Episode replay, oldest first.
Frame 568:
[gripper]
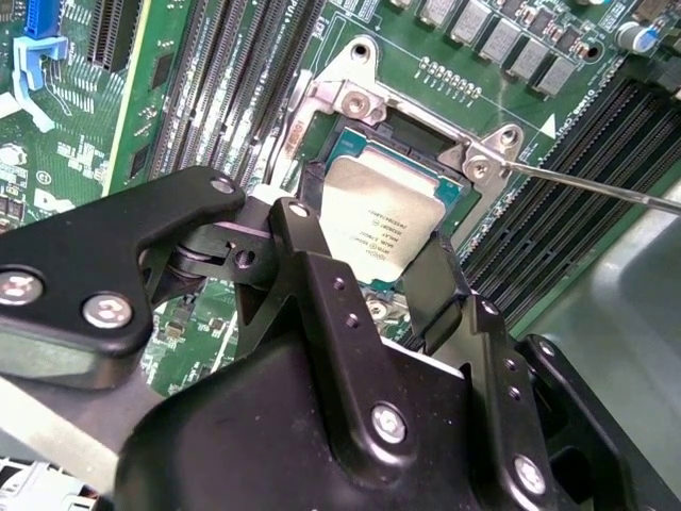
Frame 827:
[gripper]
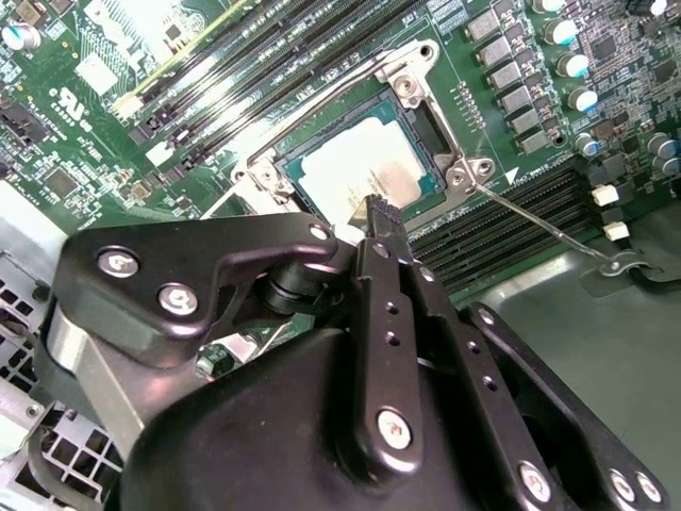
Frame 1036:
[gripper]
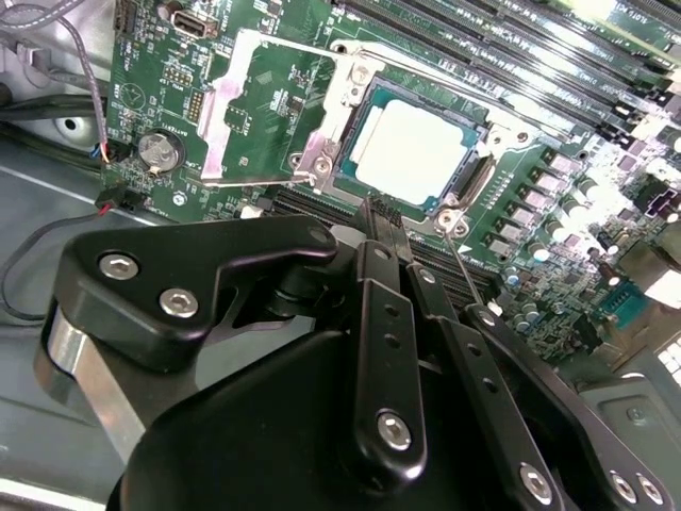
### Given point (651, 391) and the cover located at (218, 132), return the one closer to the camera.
cover located at (218, 132)

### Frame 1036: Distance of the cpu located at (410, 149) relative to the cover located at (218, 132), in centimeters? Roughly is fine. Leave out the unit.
9

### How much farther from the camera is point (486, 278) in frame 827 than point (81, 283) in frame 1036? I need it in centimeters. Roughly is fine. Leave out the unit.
15

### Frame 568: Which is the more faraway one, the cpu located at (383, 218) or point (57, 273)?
cpu located at (383, 218)

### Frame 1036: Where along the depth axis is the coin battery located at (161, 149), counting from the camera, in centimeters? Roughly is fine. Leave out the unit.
21

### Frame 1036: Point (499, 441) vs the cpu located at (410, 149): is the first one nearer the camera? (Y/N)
Y

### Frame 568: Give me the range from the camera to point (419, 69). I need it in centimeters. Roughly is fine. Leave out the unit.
13

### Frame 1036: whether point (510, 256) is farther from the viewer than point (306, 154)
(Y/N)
Y

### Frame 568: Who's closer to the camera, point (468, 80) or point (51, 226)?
point (51, 226)

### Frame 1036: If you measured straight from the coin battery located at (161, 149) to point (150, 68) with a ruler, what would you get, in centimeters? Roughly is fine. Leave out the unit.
4

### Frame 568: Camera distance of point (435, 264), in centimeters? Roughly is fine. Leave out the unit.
14

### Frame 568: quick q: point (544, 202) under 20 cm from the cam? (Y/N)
Y

